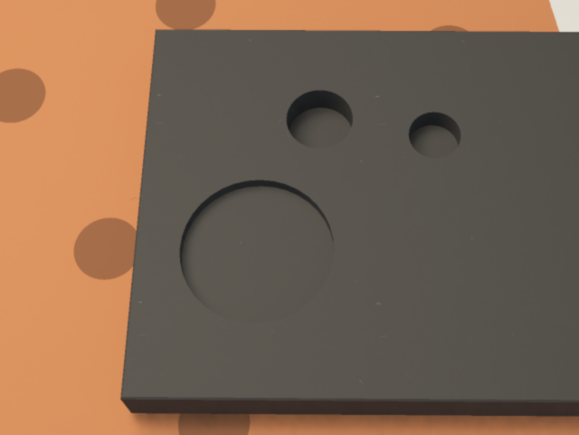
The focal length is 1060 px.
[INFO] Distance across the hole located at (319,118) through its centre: 1.9 cm
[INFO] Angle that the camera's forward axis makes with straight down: 24 degrees
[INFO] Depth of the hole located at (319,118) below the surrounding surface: 1.0 cm
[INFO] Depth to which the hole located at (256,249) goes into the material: 0.4 cm
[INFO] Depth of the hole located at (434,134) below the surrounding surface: 0.8 cm
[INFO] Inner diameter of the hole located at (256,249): 4.1 cm
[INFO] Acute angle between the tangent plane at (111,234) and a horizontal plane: 0 degrees
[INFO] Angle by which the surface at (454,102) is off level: 0 degrees
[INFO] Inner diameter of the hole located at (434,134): 1.4 cm
